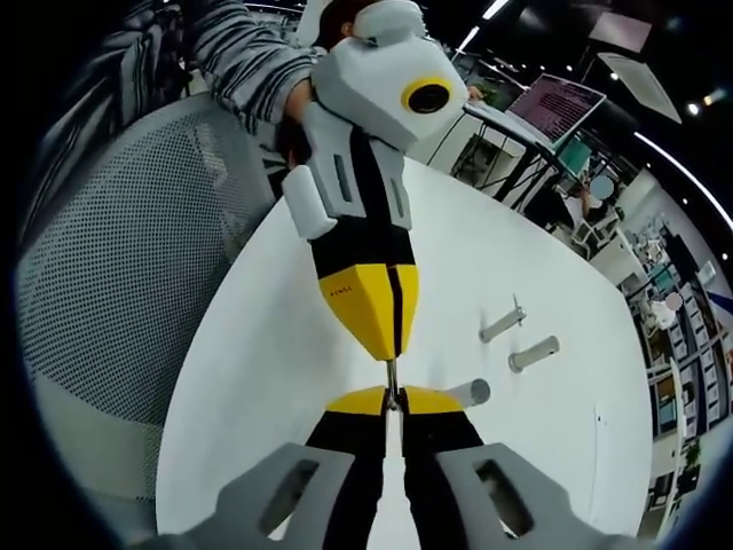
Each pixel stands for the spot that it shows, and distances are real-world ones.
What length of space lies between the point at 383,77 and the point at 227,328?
212mm

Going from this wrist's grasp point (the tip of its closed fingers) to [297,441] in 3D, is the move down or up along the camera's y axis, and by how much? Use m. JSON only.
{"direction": "down", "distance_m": 0.061}

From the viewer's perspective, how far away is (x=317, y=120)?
93 mm

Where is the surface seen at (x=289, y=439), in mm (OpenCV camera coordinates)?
(-70, 121, 145)

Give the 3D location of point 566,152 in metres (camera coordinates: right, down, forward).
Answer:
(1.252, -0.861, 1.106)

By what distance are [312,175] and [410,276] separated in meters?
0.07

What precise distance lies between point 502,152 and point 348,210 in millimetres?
2190

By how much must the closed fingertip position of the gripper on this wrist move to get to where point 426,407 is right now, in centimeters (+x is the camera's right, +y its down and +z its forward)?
(1.4, -1.2, -4.1)

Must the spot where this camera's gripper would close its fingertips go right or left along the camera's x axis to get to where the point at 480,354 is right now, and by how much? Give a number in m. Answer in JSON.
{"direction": "right", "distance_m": 0.106}

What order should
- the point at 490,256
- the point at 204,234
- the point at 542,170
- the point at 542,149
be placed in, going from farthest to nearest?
1. the point at 542,170
2. the point at 542,149
3. the point at 490,256
4. the point at 204,234

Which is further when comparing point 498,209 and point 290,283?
point 498,209

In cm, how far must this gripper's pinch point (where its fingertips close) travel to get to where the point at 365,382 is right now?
7.3

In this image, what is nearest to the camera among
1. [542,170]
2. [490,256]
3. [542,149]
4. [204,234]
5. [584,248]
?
[204,234]

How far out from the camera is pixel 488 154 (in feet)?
6.10

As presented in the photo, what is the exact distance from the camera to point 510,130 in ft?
1.31

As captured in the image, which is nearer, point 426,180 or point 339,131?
point 339,131

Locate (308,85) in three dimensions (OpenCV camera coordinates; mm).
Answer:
(-39, -105, 95)

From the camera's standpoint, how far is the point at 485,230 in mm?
397

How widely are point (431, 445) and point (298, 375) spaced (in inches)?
5.76

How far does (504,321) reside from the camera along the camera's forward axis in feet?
0.75

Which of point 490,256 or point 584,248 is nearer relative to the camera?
point 490,256

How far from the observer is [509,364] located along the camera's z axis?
0.817 ft

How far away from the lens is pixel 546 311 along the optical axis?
33.6 cm

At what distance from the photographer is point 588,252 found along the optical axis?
2444 mm

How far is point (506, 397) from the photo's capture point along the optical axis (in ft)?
0.73

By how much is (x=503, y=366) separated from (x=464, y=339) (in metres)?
0.06

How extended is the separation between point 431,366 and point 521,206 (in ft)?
7.19
